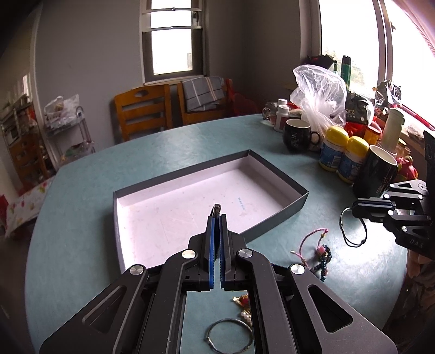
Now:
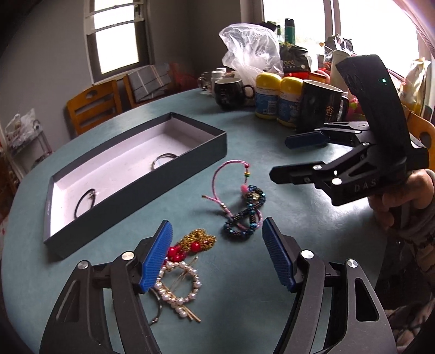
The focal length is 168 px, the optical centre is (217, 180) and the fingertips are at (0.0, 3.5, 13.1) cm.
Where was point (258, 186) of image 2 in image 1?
[327, 245]
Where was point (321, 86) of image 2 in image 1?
[383, 159]
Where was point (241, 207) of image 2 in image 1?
[314, 261]
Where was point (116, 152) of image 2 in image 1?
[190, 180]
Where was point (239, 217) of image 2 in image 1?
[314, 270]
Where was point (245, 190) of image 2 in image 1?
[322, 250]
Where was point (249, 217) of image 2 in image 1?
[321, 271]
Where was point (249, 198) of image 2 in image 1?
[323, 257]
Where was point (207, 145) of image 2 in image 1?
[295, 203]
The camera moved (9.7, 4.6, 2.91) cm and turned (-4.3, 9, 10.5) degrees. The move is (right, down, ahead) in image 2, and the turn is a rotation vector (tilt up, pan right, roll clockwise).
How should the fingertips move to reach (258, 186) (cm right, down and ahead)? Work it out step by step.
Same point in image 1: (327, 245)
Lens distortion: too large to triangulate
Depth by eye ≈ 21.2 cm
Right of the camera = (x − centre x) × depth ÷ focal length = (258 − 217) × 21.2 ÷ 168 = 5.2 cm
Down from the camera = (y − centre y) × depth ÷ focal length = (186 − 180) × 21.2 ÷ 168 = 0.8 cm
From the fingertips = (right, down, depth) − fingertips = (5.2, 0.8, 21.2) − (0.0, 3.5, 13.1) = (5.2, -2.7, 8.1) cm
Would closing now pinch that exact spot? no
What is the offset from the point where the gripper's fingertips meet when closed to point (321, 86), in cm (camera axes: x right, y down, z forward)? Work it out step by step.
Same point in image 1: (383, 159)
Lens distortion: too large to triangulate
Depth by eye ≈ 20.9 cm
Right of the camera ≈ 17.4 cm
Down from the camera ≈ -15.6 cm
From the fingertips = (right, down, depth) − fingertips = (17.4, -15.6, 20.9) − (0.0, 3.5, 13.1) = (17.4, -19.1, 7.8) cm
Would closing now pinch that exact spot? no
